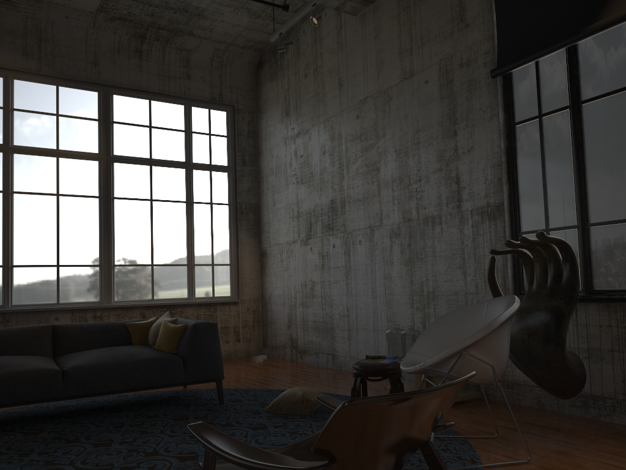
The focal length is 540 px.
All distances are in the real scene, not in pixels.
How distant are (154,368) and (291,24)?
4.27m

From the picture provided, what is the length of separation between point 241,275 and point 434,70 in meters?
4.85

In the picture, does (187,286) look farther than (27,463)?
Yes

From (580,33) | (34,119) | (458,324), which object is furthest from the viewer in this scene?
(34,119)

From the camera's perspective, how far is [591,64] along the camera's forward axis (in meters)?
4.51

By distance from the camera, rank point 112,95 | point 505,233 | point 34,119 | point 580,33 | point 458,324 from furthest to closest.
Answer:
point 112,95, point 34,119, point 505,233, point 580,33, point 458,324

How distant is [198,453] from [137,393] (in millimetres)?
2624

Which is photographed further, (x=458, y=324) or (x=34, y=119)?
(x=34, y=119)

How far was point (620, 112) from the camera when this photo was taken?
4301mm

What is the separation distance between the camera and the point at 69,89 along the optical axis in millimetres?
8104

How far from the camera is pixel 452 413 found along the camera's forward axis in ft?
15.5

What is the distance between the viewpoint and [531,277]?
441 centimetres

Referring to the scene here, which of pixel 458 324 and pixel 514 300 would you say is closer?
pixel 514 300

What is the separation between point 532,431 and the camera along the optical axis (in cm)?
407

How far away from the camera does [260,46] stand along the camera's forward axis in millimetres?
9236

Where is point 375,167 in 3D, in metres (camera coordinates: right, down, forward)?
(0.78, -1.06, 6.76)

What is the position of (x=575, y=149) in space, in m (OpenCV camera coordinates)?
(2.22, -0.87, 4.58)

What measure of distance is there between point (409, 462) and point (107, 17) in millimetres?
7670

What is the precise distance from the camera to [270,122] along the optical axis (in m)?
9.18

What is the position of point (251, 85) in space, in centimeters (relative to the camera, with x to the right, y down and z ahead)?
(-109, -296, 964)

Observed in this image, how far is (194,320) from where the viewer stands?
5461mm

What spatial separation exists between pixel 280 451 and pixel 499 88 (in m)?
4.13

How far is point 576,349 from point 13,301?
702 cm
